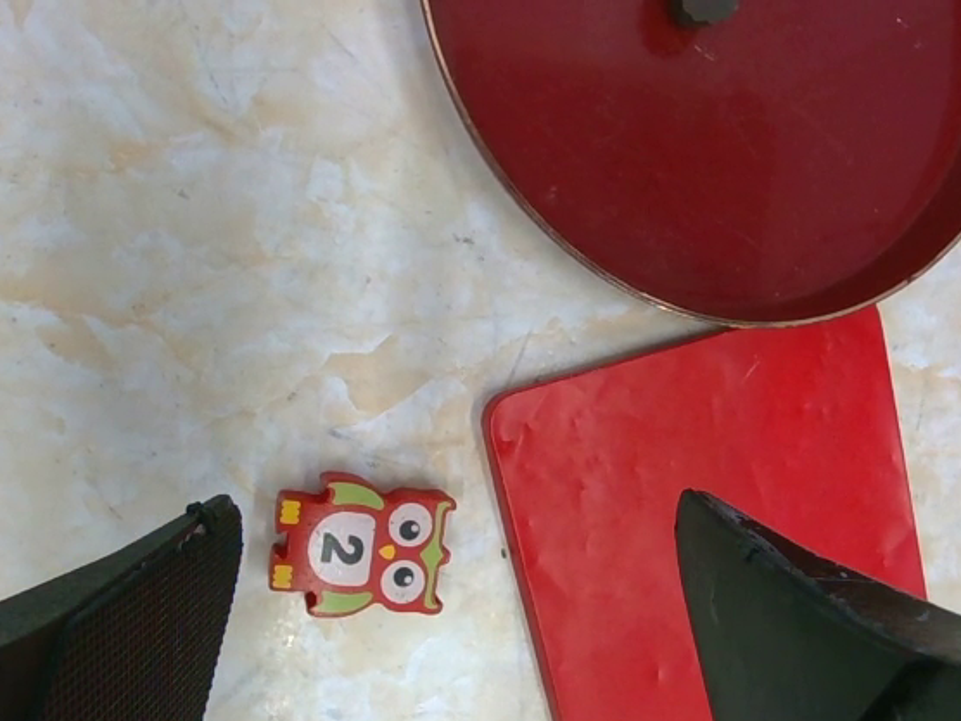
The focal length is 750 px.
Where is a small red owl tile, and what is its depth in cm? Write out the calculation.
Pixel: (362, 554)
Endpoints: (286, 539), (447, 559)
Span in pixels = sqrt((447 - 286)^2 + (559 - 539)^2) = 162 px
Real span ≈ 6.4 cm
Depth = focal length * real span / span in pixels = 750 * 6.4 / 162 = 29.6 cm
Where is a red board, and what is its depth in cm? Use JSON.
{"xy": [744, 415], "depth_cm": 34.2}
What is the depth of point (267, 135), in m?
0.288
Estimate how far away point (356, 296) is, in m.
0.301
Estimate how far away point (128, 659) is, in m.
0.097
